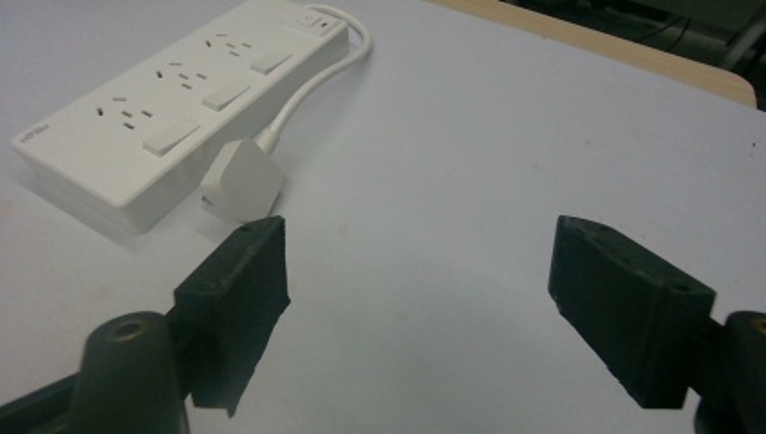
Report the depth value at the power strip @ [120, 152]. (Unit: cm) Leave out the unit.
21.1

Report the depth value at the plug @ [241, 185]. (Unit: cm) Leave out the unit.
20.1

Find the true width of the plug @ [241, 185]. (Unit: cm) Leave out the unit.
3.6

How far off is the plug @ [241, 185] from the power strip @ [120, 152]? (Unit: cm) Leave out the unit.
7.3

